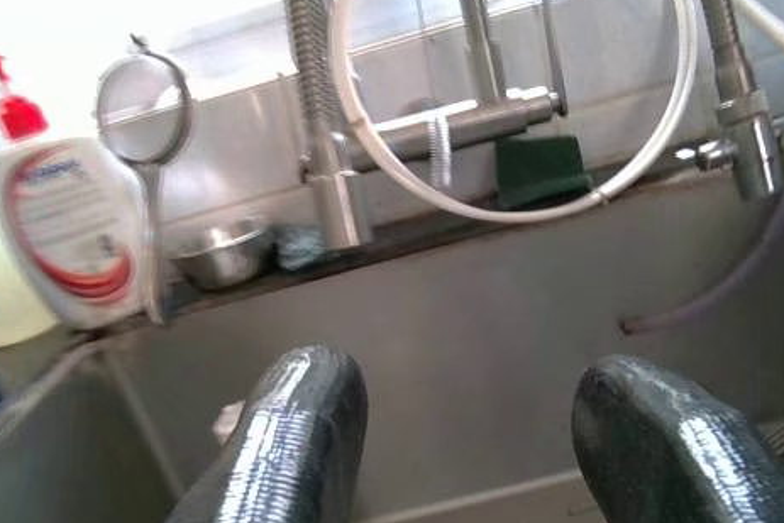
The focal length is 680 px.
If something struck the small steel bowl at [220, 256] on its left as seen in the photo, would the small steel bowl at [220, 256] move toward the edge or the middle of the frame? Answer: the middle
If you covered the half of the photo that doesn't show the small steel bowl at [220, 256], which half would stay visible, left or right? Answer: left
